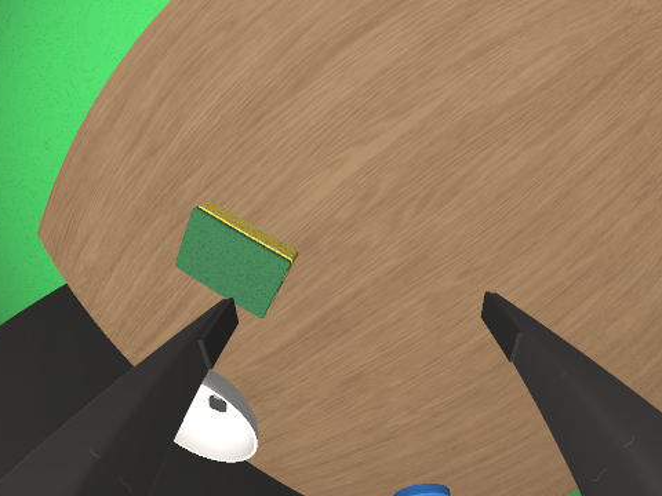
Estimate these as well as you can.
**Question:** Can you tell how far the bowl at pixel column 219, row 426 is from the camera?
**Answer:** 12.6 inches.

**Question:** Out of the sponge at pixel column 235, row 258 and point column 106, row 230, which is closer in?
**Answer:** The sponge at pixel column 235, row 258.

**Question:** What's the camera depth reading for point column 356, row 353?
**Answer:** 10.7 inches.

